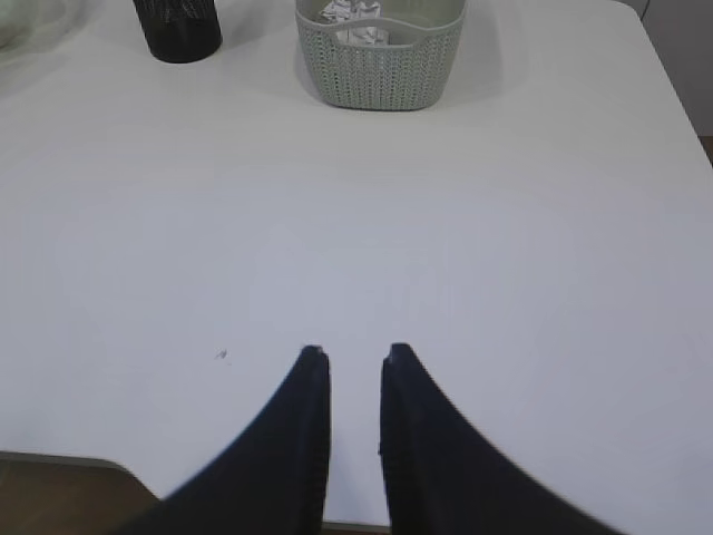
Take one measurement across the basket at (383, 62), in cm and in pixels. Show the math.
Physical span: about 13.6 cm
Opposite edges: (303, 55), (455, 55)
Span in pixels = 455 - 303 = 152 px
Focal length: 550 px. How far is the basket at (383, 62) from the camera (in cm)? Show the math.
Depth = focal length * physical span / span in pixels = 550 * 13.6 / 152 = 49.2 cm
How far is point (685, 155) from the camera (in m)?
0.484
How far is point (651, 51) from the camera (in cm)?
58.6
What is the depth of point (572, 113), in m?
0.523
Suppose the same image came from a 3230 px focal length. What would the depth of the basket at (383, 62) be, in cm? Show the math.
Depth = focal length * physical span / span in pixels = 3230 * 13.6 / 152 = 289.0 cm
